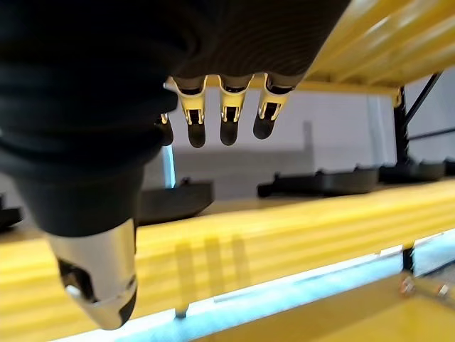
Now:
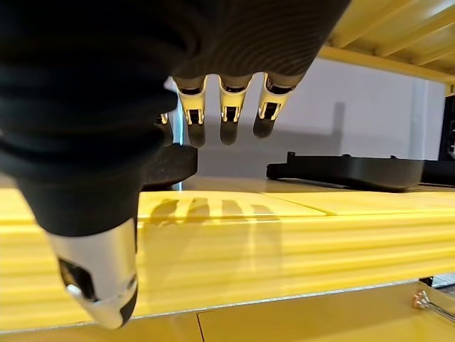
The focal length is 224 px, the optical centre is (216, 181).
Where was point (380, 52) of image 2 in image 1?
[335, 79]
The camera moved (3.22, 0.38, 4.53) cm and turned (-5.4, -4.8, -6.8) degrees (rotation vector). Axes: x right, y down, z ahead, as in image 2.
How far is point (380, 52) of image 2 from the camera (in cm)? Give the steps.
Same point in image 1: (335, 79)
Lens distortion: small
Corrected for the turn = (335, 79) rotated by (5.4, 4.8, 6.8) degrees = (381, 64)
Shift in y = 64 - 52 = 12 px
Pixels from centre = 64 - 181 = -117 px
Depth = (focal length * move down - pixels from centre * move ahead) / shift = (224 * 0.38 - (-117) * 4.53) / 12 = (85.12 - (-530.01)) / 12 = 615.13 / 12 = 51.3 cm
